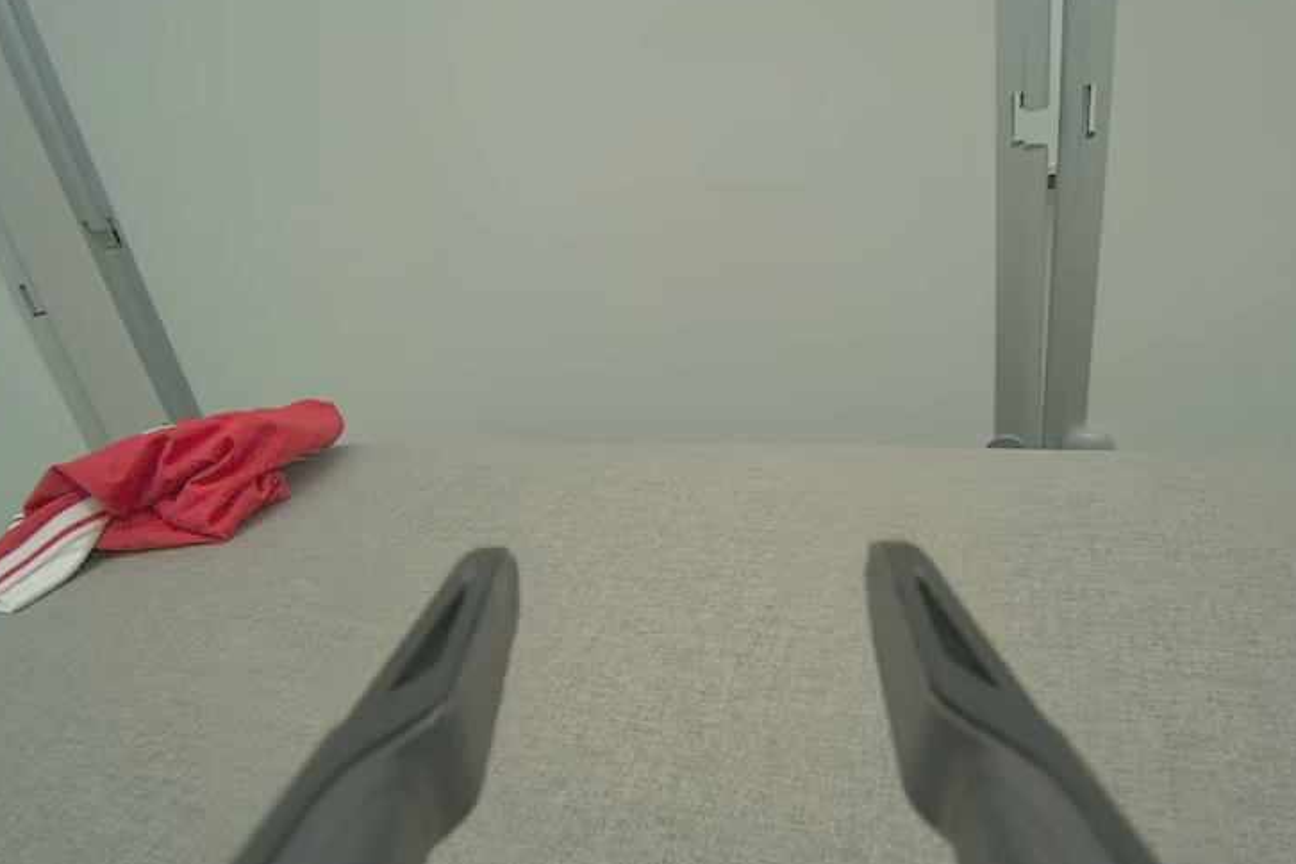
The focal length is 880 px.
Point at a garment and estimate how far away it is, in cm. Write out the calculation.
Pixel: (166, 490)
Endpoints: (122, 439), (158, 546)
Apparent span = sqrt((158 - 122)**2 + (546 - 439)**2) = 113 px
Physical span ~ 6.1 cm
Distance from the camera = focal length * physical span / apparent span = 880 * 6.1 / 113 = 47.5 cm
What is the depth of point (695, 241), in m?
0.706
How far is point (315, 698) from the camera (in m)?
0.326
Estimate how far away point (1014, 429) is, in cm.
67.4
